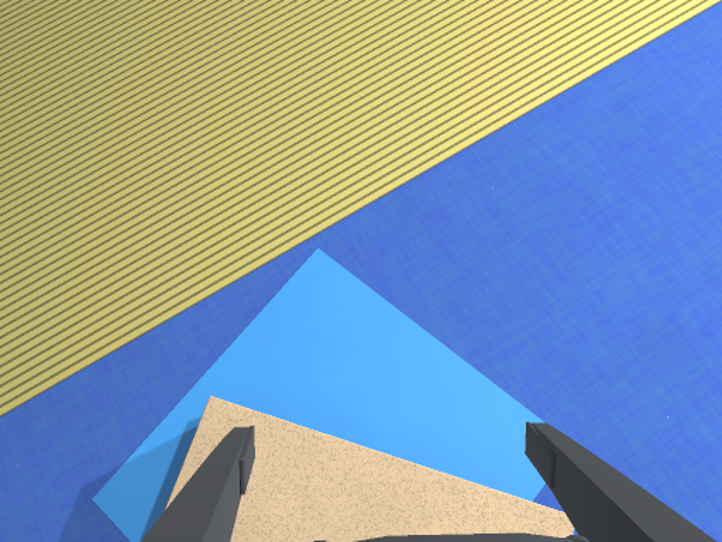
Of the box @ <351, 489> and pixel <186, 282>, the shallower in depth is the box @ <351, 489>.
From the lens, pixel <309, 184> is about 55 inches away.
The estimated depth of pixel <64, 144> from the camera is 59 inches.
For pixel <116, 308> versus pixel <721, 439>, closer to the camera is pixel <721, 439>.
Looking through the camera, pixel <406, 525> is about 16 inches away.
